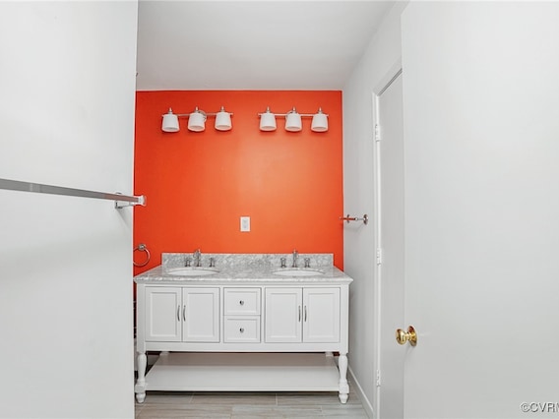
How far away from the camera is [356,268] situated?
260 centimetres

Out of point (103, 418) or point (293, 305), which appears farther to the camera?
point (293, 305)

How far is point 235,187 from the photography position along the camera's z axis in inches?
119

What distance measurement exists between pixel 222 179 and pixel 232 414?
177 centimetres

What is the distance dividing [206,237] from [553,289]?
8.71 ft

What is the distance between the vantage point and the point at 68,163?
0.86 meters

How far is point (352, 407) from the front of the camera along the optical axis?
7.58 ft

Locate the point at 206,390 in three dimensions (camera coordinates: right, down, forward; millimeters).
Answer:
(-494, 1220, 2325)

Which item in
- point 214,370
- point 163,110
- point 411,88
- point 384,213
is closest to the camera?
point 411,88

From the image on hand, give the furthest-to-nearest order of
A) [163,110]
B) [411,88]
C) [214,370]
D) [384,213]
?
[163,110] → [214,370] → [384,213] → [411,88]

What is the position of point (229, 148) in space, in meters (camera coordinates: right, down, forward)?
(-0.43, -0.54, 3.02)

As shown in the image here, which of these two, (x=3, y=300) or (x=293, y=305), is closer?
(x=3, y=300)

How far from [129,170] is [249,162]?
5.88 feet

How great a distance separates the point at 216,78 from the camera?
278 cm

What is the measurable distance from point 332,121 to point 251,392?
225 centimetres

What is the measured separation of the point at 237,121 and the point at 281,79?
524mm

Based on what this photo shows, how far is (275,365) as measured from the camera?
258 cm

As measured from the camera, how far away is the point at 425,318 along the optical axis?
0.95 meters

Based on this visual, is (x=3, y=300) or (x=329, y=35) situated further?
(x=329, y=35)

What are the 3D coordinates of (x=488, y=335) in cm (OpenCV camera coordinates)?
(42, 25, 71)

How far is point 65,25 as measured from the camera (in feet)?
2.76

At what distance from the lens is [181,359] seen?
2.67 metres

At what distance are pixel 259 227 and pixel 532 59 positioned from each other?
2.52m
